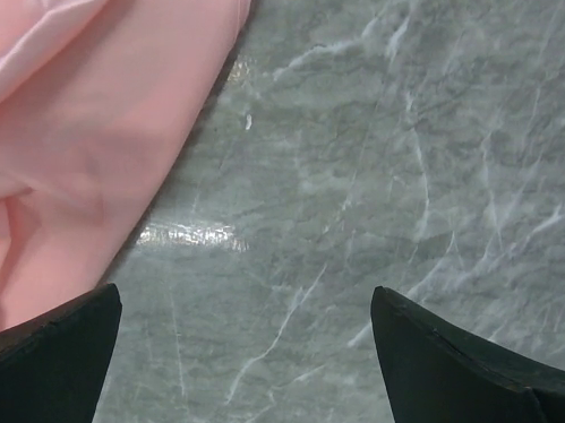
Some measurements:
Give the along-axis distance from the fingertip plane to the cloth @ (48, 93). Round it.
Roughly 7 in

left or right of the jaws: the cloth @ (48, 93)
Left

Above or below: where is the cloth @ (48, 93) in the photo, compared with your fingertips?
Above

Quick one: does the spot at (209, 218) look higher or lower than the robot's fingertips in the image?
Higher

